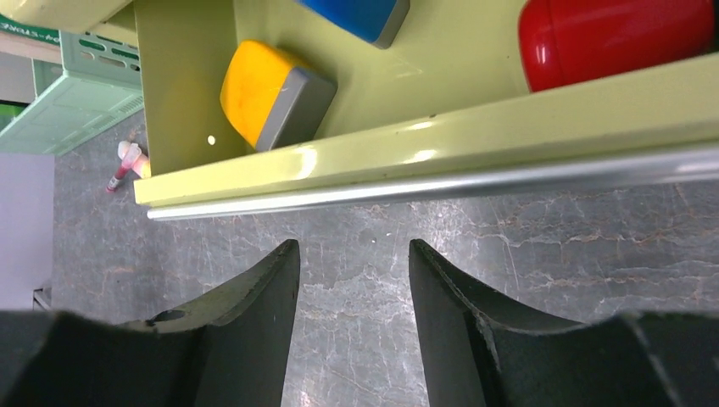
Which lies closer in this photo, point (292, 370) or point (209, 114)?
point (209, 114)

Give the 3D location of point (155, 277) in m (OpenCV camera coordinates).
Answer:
(-0.238, 0.086, 0.429)

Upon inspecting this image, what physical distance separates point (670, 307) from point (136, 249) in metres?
0.51

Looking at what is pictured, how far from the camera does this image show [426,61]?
14.4 cm

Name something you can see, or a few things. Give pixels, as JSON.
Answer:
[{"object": "blue block", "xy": [359, 12]}]

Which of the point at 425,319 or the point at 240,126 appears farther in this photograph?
the point at 240,126

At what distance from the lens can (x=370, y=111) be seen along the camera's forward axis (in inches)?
6.30

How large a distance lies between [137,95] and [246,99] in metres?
0.30

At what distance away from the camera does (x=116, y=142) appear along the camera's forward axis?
0.47 metres

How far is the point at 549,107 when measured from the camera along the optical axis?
69mm

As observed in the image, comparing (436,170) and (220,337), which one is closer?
(220,337)

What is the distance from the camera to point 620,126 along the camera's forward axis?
63 millimetres

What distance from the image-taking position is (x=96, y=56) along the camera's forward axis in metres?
0.35

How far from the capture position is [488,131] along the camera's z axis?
0.248ft

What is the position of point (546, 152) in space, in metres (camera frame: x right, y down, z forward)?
(0.038, -0.011, 0.074)

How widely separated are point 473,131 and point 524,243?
0.14 metres

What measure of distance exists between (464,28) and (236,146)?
0.13 meters

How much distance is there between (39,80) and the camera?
0.41 m
